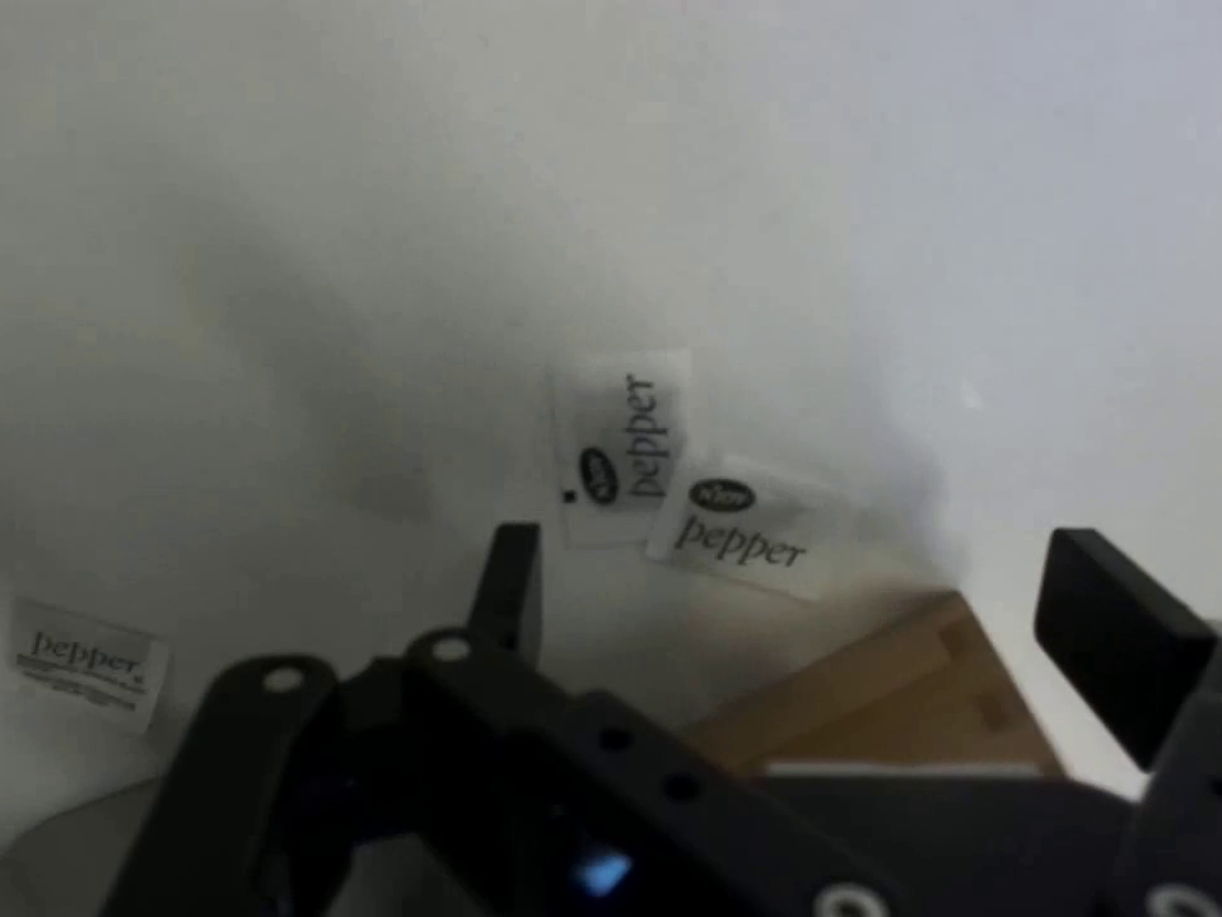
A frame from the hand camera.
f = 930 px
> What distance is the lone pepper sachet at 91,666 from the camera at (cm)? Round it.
21cm
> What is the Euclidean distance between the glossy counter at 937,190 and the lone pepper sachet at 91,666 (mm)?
198mm
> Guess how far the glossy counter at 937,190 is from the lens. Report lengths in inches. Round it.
6in
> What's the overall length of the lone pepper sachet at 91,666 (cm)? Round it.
3cm
